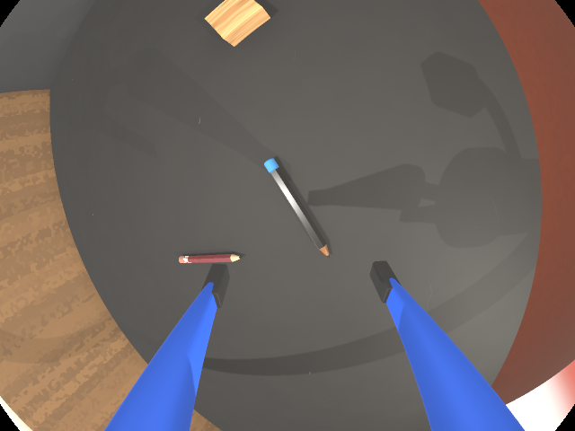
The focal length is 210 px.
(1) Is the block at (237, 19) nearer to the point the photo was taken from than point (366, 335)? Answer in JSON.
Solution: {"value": true}
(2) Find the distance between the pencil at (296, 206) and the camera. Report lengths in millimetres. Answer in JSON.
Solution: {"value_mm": 184}
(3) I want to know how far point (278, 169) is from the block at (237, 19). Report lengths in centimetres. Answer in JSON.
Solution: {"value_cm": 15.2}
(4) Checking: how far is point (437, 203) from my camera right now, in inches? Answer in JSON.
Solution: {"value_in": 6.1}
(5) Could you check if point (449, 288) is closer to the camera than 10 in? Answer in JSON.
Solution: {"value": true}
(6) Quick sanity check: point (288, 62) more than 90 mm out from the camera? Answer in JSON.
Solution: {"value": true}
